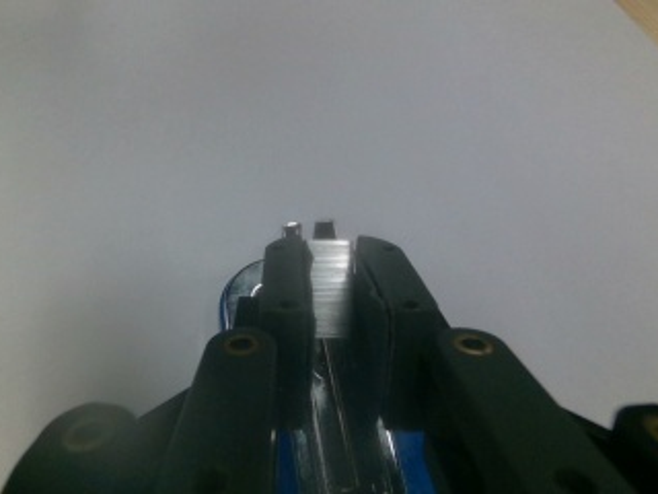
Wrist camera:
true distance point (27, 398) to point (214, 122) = 128 millimetres.
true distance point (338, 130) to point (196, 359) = 113 millimetres.
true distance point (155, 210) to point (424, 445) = 133 millimetres.
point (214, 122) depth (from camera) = 194 millimetres.
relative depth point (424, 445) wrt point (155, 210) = -94 millimetres.
